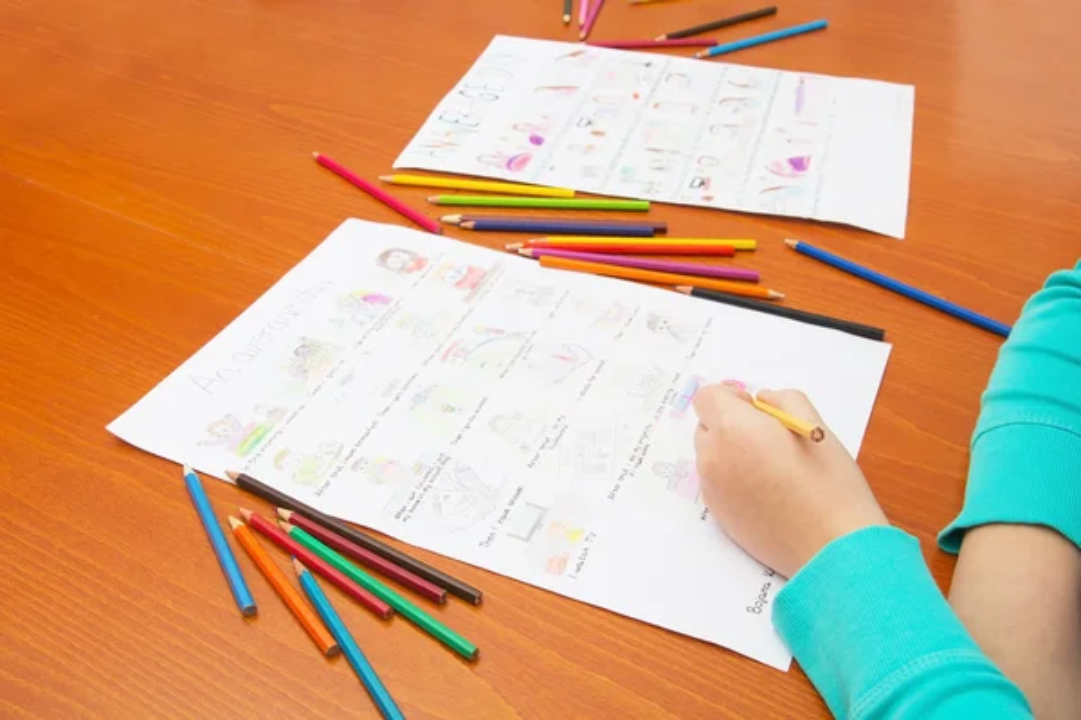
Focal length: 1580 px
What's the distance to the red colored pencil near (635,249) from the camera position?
Roughly 45 inches
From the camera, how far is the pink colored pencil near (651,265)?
Roughly 44 inches
